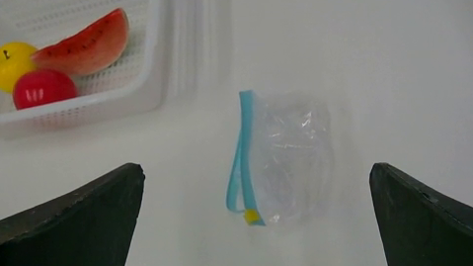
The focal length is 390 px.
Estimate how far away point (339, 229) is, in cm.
41.7
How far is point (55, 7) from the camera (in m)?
0.637
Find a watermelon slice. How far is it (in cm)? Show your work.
Location: (97, 46)
Opposite edges: (77, 34), (97, 70)
Span in pixels = sqrt((97 - 77)**2 + (70 - 34)**2) = 41 px
True span ~ 6.0 cm
Distance = focal length * true span / span in pixels = 390 * 6.0 / 41 = 57.1 cm
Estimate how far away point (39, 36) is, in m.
0.665
